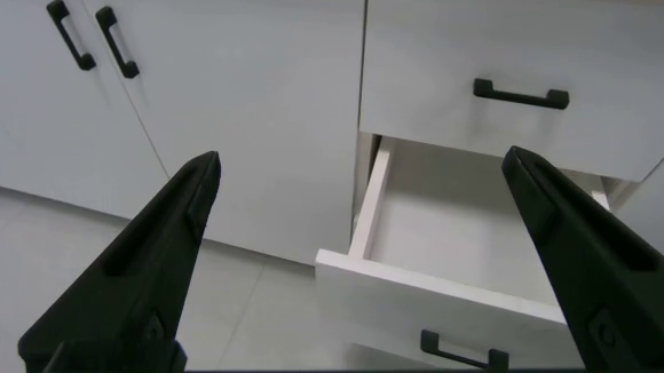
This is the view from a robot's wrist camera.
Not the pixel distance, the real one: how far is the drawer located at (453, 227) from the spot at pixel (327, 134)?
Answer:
around 0.28 m
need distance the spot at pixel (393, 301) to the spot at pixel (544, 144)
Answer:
around 0.28 m
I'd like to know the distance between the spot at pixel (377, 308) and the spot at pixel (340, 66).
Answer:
around 0.30 m
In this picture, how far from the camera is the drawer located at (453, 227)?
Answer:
around 0.65 m
